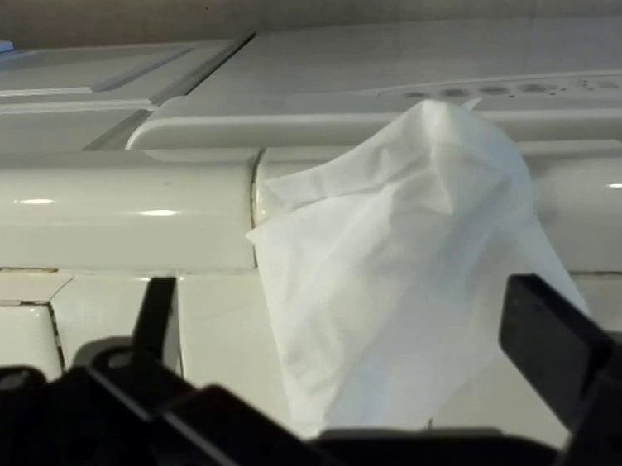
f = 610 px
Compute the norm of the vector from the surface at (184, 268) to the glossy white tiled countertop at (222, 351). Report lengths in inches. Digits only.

1.7

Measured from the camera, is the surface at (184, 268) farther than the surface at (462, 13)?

no

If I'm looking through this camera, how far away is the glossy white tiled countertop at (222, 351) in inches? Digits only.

10.6

